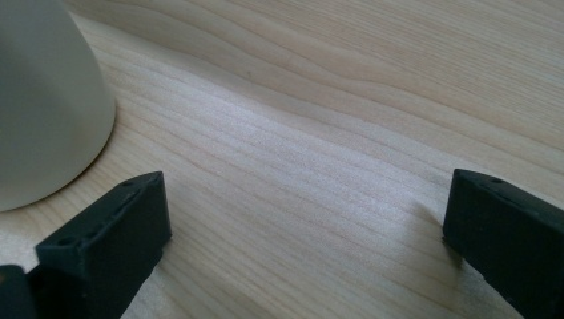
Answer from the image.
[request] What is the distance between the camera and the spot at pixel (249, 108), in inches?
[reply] 4.7
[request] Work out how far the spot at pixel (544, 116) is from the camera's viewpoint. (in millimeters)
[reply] 119
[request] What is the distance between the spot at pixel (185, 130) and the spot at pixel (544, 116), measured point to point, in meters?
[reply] 0.147
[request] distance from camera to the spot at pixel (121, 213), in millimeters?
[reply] 61
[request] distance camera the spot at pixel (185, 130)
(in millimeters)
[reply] 115
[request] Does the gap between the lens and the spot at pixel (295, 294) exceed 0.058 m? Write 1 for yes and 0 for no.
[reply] 1
